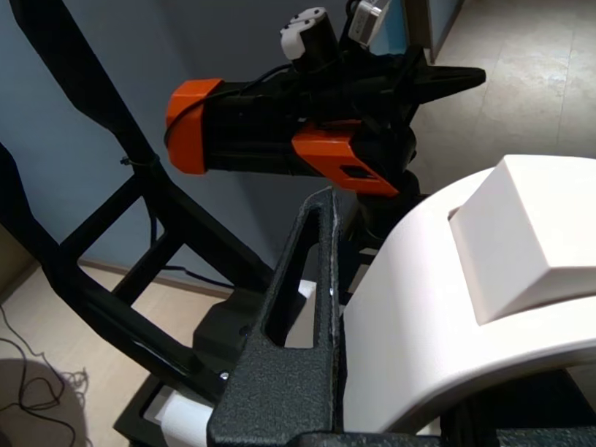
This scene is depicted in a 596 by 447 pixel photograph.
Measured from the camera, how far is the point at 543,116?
1.754m

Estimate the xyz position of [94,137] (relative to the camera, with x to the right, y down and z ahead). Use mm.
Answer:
(-476, -204, 1169)

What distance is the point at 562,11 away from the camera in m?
2.390

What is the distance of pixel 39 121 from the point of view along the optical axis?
1232 millimetres

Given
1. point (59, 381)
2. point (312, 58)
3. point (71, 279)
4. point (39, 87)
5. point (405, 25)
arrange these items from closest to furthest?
point (71, 279) < point (312, 58) < point (39, 87) < point (59, 381) < point (405, 25)

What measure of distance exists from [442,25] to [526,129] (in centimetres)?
90.0

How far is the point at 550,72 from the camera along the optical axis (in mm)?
1977

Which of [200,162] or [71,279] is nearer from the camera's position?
[71,279]

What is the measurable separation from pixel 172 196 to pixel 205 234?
0.031 m

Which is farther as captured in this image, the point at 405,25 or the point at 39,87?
the point at 405,25

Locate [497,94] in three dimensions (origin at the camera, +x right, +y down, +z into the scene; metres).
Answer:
(0.861, -0.559, 1.966)

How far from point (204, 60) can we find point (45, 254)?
2.296 feet

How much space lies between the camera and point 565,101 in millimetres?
1789

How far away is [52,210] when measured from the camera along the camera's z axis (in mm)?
1555

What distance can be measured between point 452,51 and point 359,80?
85.46 inches

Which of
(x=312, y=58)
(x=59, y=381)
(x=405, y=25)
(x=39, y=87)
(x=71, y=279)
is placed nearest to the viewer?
(x=71, y=279)

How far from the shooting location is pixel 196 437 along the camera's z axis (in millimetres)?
301

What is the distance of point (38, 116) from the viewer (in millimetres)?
1216

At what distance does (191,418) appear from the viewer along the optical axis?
298 millimetres

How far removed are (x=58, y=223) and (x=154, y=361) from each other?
59.11 inches

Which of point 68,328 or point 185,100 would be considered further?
point 68,328

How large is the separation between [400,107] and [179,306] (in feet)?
4.143

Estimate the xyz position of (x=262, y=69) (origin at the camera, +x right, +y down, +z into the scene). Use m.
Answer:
(-0.071, -0.329, 1.016)
